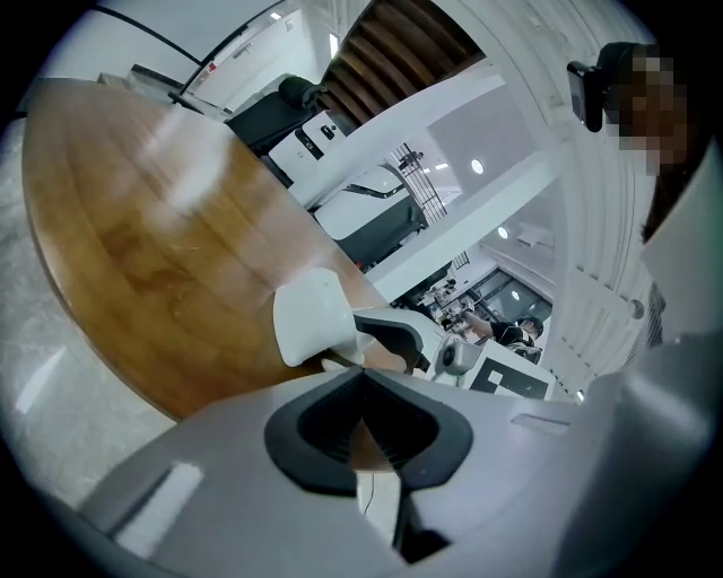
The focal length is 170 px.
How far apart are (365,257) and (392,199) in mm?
552

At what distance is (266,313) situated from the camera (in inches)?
6.54

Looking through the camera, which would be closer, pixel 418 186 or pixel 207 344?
pixel 207 344

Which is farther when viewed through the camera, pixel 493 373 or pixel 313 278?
pixel 313 278

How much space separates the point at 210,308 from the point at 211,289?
0.067 feet

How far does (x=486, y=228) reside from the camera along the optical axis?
993 mm

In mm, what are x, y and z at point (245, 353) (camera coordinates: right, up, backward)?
(-96, -56, -121)

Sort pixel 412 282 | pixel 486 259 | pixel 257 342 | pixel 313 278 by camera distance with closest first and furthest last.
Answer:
pixel 257 342
pixel 313 278
pixel 412 282
pixel 486 259

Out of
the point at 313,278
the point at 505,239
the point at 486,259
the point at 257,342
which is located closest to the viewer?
the point at 257,342

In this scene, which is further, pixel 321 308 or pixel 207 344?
pixel 321 308

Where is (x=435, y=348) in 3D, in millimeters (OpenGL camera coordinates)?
(76, -63, -160)

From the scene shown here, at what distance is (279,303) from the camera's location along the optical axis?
6.64 inches

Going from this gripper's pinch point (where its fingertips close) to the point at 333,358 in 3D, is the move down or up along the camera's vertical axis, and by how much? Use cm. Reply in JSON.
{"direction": "down", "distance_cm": 4.0}

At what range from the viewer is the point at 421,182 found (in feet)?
19.071

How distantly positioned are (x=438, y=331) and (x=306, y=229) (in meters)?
0.404

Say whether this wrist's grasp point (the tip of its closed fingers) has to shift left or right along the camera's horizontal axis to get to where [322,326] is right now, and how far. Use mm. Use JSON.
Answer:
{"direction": "left", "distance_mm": 43}

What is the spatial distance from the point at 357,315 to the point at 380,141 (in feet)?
5.748

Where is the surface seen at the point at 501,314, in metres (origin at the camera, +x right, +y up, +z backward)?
(4.928, -0.968, -4.987)

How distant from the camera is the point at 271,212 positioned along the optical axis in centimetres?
31.6

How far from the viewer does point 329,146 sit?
4.534ft

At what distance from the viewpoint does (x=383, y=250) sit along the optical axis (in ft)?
4.992

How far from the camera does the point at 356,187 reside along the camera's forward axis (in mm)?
1305

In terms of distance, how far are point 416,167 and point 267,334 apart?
7.424 meters

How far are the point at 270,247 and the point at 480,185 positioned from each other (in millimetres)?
7009

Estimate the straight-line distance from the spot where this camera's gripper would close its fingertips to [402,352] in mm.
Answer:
109

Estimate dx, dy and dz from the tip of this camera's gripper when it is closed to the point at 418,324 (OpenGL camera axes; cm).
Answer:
(5.7, 1.1, -7.4)

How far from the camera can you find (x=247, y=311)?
0.148 metres
